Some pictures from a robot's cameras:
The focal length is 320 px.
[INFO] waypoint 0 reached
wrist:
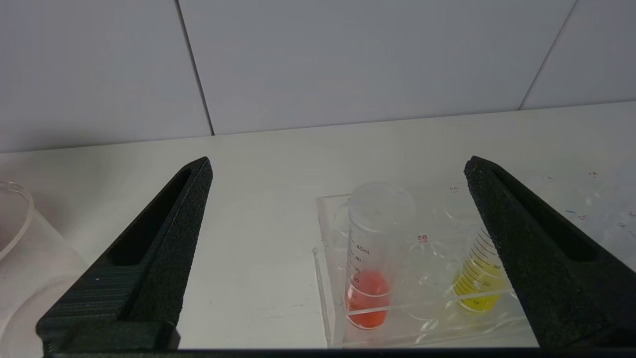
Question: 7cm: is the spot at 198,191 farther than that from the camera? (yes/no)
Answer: Yes

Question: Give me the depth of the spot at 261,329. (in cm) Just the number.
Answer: 23.2

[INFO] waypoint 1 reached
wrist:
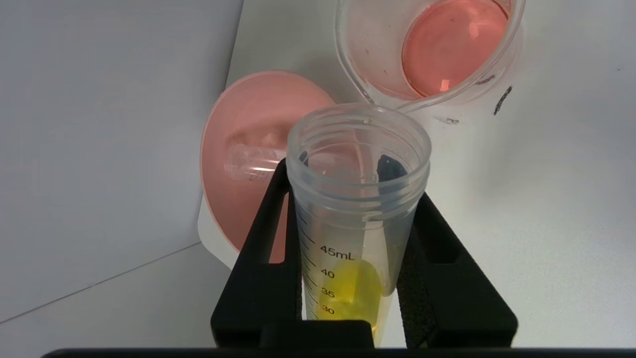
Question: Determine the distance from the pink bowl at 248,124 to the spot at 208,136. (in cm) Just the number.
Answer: 3.5

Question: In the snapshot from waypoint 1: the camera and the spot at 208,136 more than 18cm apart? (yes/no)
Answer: Yes

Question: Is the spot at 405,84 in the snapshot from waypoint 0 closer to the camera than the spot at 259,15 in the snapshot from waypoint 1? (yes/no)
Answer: No

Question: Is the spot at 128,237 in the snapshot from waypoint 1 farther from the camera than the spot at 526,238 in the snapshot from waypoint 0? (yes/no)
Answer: Yes

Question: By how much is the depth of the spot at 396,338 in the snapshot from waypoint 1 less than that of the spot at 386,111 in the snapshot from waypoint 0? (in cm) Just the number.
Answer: 10.3

